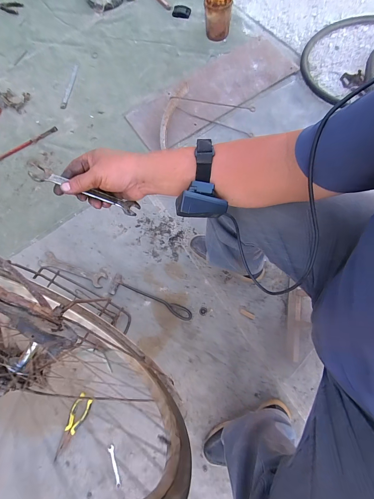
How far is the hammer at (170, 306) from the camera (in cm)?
85.8
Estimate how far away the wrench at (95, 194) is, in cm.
37.0
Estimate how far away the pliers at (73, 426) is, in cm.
76.0
